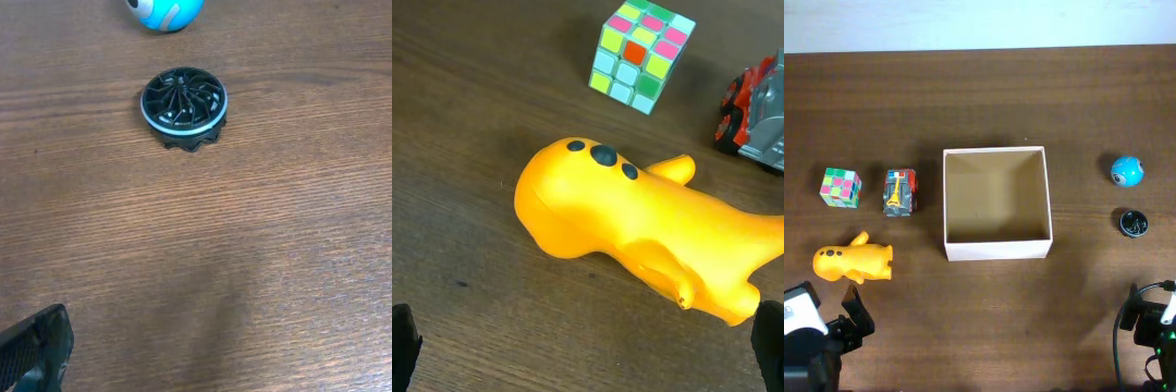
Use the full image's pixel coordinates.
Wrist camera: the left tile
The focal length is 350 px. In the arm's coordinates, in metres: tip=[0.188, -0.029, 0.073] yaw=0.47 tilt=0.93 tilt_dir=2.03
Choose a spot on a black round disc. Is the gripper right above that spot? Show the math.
Black round disc: pixel (183, 107)
Spot straight below the gripper: (237, 352)
Error right in the image ~ -0.034 m
Error up in the image ~ 0.131 m
Image right, in the arm's axes = (cos(yaw), sin(yaw)) = (cos(0.47), sin(0.47)) = (0.892, 0.453)
Image up, in the arm's axes = (-sin(yaw), cos(yaw)) = (-0.453, 0.892)
Move = error right * image right + error up * image up = -0.034 * (0.892, 0.453) + 0.131 * (-0.453, 0.892) = (-0.090, 0.101) m
New position = tip + move = (0.188, -0.029) + (-0.090, 0.101) = (0.098, 0.072) m
Length of the move = sqrt((-0.090)**2 + 0.101**2) = 0.135 m
Lined up (within 0.02 m)? 0.135 >= 0.02, so no
